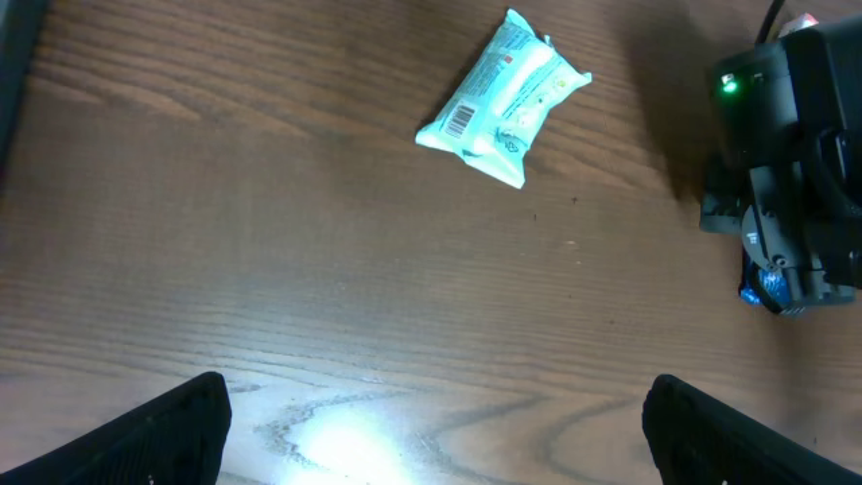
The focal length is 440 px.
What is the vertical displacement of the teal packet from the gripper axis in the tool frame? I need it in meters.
0.039 up
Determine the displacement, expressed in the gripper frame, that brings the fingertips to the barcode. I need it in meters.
0.022 right / 0.020 up / 0.247 forward
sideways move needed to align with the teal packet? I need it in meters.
0.064 right
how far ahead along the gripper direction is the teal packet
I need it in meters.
0.268
